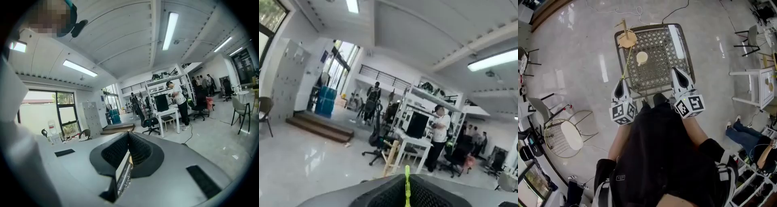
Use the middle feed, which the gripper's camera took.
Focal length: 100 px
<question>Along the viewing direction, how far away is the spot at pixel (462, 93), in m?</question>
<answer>around 2.867 m</answer>
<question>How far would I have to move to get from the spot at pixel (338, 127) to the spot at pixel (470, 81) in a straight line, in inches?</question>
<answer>around 144.3 in</answer>
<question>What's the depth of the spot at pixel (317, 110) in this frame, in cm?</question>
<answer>around 295.1 cm</answer>
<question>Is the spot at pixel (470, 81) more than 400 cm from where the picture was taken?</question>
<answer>no</answer>
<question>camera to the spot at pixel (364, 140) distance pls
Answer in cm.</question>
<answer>around 252.7 cm</answer>
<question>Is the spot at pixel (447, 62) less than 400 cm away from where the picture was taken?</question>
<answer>yes</answer>
